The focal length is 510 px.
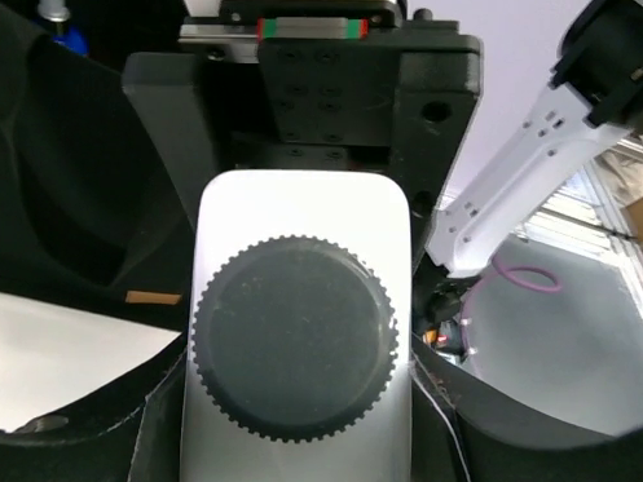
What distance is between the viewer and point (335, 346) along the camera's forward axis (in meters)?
0.087

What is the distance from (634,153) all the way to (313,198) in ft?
4.607

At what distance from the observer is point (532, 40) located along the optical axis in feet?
2.241

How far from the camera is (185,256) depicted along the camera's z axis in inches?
17.42

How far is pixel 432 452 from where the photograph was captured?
0.081 m

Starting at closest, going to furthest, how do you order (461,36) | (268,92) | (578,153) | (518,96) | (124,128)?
(461,36)
(268,92)
(124,128)
(578,153)
(518,96)

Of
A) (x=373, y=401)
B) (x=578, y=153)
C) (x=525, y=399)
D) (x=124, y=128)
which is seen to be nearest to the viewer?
(x=373, y=401)

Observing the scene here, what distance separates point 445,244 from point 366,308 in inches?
16.82

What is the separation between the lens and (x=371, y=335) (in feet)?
0.291

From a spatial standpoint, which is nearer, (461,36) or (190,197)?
(461,36)

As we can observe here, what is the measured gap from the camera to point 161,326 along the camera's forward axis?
523mm

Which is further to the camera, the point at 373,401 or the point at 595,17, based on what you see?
the point at 595,17

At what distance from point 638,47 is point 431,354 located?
357mm

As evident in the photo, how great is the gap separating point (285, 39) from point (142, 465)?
0.114 m

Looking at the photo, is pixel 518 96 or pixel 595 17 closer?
pixel 595 17

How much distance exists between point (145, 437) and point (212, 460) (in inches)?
0.93

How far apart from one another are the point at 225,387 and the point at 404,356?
0.109ft

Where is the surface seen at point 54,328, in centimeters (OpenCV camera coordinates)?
(-26.2, 8.6, 48.2)

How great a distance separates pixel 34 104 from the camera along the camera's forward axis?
30.9cm

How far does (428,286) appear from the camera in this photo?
20.34 inches

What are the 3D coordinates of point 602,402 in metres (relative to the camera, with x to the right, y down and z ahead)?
(0.384, 0.221, 0.683)

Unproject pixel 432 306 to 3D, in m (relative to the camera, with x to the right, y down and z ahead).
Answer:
(0.117, 0.070, 0.534)

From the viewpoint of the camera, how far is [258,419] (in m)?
0.085
